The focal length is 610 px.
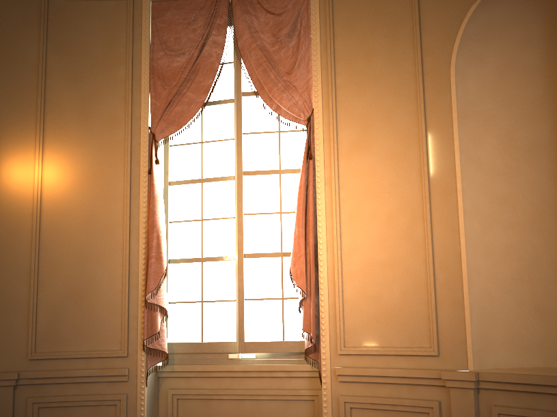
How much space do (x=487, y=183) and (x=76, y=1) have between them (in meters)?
3.45

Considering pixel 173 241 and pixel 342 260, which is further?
pixel 173 241

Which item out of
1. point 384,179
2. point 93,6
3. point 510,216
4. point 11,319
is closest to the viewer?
point 510,216

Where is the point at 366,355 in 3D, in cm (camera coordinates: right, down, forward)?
(57, 94, 384)

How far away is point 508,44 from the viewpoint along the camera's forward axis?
12.4 ft

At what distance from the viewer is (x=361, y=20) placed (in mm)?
4213

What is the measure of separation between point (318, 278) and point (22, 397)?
7.41 feet

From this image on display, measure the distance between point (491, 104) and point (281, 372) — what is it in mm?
2323

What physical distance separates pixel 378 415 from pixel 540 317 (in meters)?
1.15

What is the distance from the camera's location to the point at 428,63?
3.84 metres

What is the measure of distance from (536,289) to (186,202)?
264cm

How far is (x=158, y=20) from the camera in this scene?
4.85 m

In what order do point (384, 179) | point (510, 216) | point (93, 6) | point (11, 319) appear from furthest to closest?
point (93, 6) > point (11, 319) > point (384, 179) > point (510, 216)

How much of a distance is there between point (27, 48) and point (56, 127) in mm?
661

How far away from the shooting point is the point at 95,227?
4584mm

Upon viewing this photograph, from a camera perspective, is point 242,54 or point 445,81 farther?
point 242,54

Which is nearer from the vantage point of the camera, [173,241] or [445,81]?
[445,81]

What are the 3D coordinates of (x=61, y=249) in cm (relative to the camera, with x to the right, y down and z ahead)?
(-160, 30, 455)

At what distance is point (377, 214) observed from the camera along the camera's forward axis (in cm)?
393

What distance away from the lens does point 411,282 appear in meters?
3.72

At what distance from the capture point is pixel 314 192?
169 inches

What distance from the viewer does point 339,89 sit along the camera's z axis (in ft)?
13.9

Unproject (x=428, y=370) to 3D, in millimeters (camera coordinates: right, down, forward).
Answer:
(886, 962, 3521)
